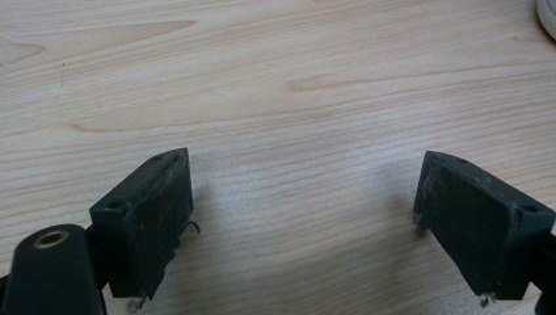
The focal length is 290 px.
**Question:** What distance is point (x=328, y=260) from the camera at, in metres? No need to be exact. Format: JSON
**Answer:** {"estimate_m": 0.10}

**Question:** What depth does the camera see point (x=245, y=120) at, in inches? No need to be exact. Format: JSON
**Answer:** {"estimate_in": 5}

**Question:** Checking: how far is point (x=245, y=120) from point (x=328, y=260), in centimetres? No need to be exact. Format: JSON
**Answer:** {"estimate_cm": 7}

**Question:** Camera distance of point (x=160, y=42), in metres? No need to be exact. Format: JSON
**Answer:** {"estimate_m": 0.14}

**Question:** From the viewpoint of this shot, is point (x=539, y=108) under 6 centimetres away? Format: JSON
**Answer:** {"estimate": false}

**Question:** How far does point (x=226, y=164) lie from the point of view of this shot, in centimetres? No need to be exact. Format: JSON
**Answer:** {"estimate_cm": 11}

